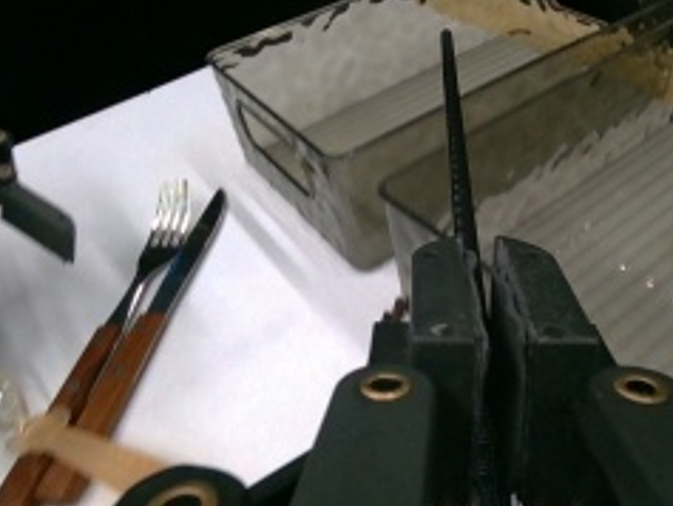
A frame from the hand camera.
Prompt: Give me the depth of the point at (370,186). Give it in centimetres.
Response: About 29.4 centimetres from the camera.

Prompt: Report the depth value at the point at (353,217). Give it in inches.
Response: That's 12.0 inches.

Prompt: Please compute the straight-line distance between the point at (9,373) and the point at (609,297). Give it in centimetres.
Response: I get 30.0 centimetres.

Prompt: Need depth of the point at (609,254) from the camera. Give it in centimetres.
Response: 30.3 centimetres, roughly.

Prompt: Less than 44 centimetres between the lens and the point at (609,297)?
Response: Yes.

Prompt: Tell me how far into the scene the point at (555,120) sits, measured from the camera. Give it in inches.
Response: Somewhere near 12.0 inches.

